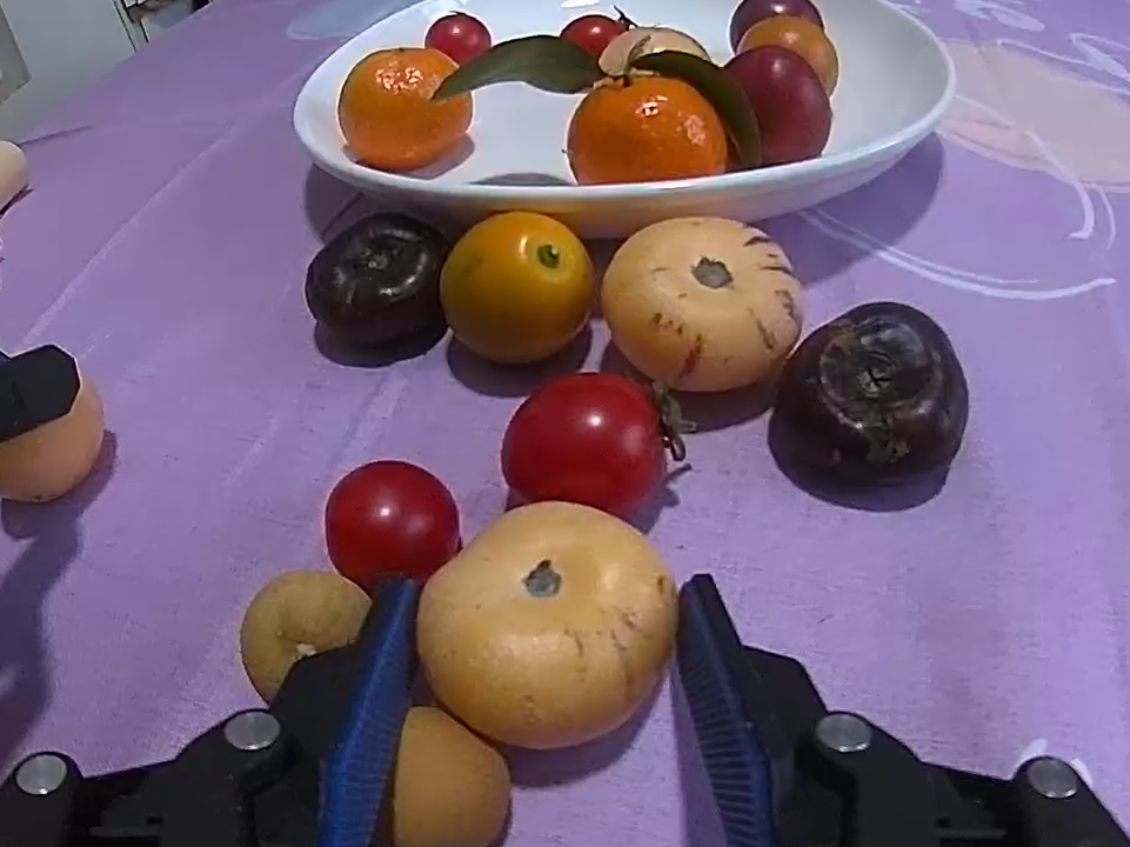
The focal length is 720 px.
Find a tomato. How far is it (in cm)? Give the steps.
Location: (389, 515)
Endpoints: (326, 537), (455, 508)
Size in pixels = sqrt((455 - 326)**2 + (537 - 508)**2) = 132 px
Physical size ~ 2.7 cm
Depth = focal length * physical size / size in pixels = 720 * 2.7 / 132 = 14.7 cm
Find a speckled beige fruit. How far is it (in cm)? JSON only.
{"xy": [298, 617], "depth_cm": 12.2}
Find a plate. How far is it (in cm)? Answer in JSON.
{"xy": [893, 95], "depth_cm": 23.4}
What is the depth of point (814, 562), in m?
0.14
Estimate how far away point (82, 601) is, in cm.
15.7
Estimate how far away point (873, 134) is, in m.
0.23
